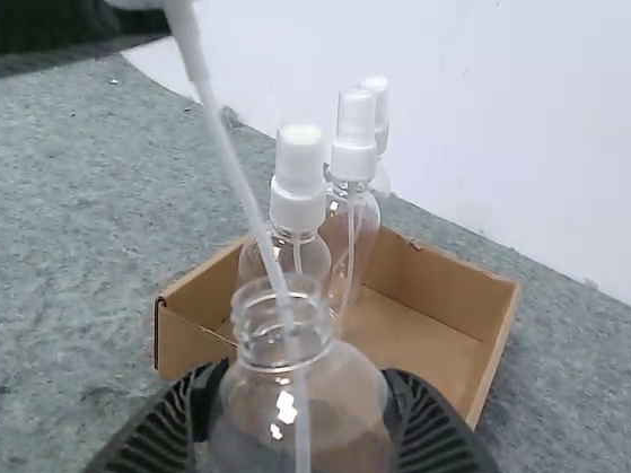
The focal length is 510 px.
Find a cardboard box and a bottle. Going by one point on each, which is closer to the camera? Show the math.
Cardboard box: at (432, 316), depth ≈ 33.4 cm
Bottle: at (352, 411), depth ≈ 11.1 cm
Comparison: 11.1 < 33.4
Closer to the camera: bottle
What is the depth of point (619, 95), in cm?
36.9
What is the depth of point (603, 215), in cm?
40.6
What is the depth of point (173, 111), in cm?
54.5
